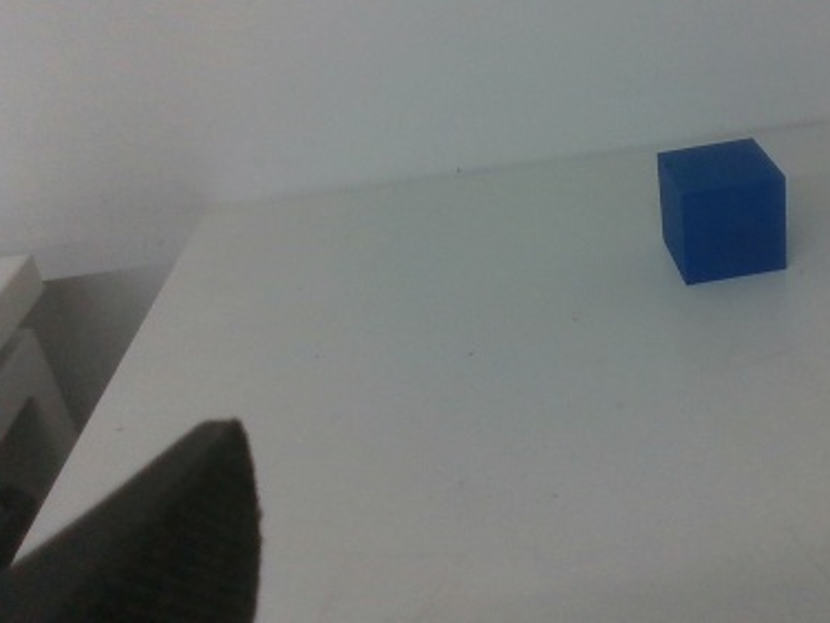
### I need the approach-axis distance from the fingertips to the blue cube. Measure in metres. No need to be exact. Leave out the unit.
0.35

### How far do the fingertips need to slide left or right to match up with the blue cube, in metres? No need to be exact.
0.08 right

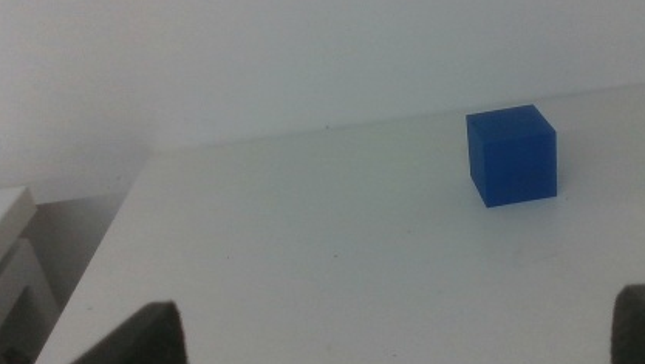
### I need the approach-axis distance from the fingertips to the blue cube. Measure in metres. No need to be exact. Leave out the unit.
0.35

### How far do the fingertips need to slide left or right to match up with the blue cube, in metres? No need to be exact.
0.08 right

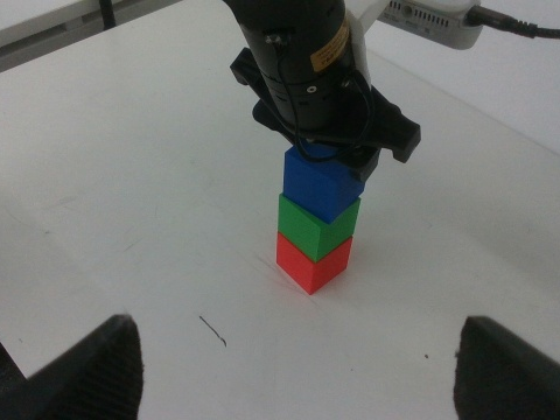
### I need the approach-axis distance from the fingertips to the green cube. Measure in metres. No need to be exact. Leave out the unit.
0.31

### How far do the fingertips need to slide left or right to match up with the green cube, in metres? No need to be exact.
0.03 right

